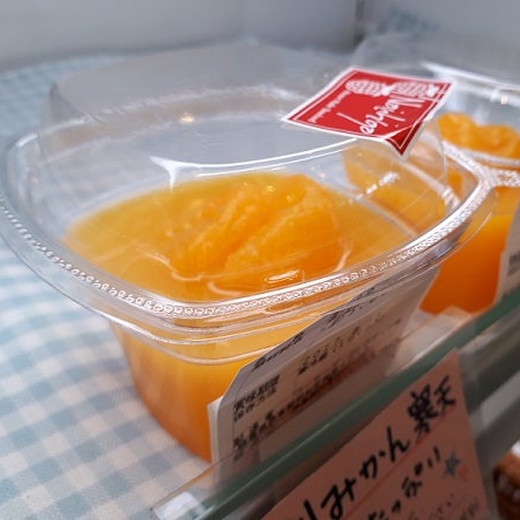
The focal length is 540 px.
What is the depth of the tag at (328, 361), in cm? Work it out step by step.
Opposite edges: (209, 433), (437, 268)
Real span ≈ 7.0 cm
Span in pixels = √((437 − 209)² + (433 − 268)²) = 281 px
Depth = focal length × real span ÷ span in pixels = 540 × 7.0 ÷ 281 = 13.5 cm
